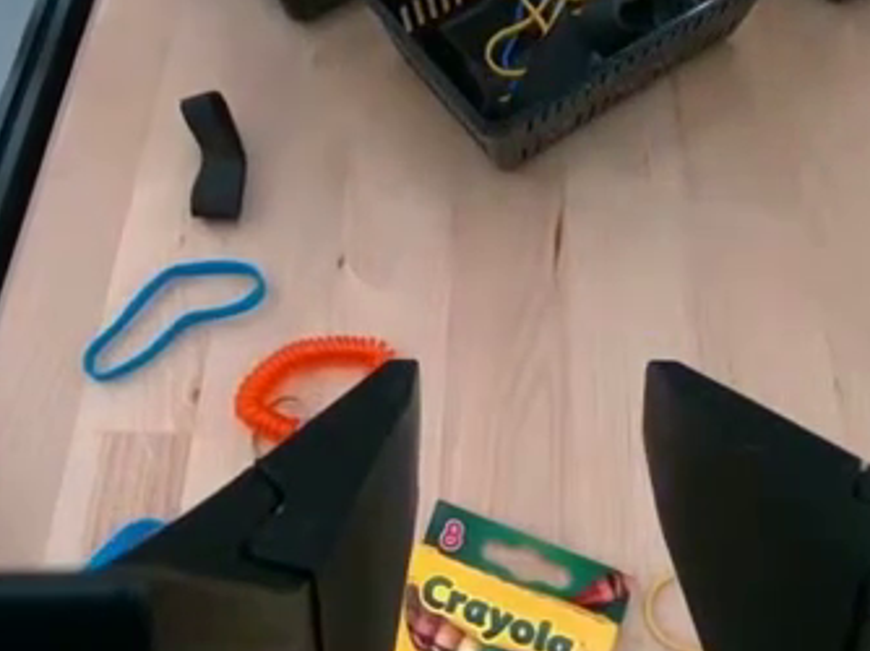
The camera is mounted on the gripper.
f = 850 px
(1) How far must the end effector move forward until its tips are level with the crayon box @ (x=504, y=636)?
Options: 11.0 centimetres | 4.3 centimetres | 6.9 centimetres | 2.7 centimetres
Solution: 11.0 centimetres
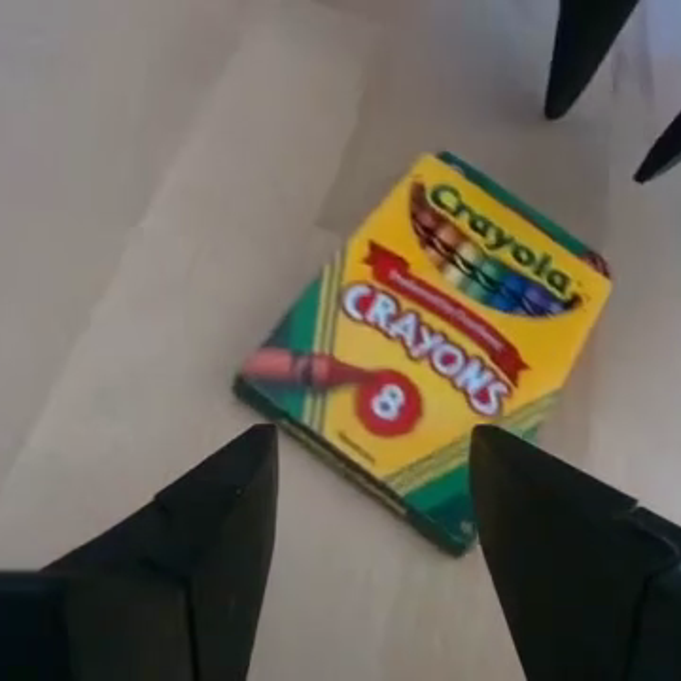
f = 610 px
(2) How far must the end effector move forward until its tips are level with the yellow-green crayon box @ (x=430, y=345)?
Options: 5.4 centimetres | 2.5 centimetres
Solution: 5.4 centimetres
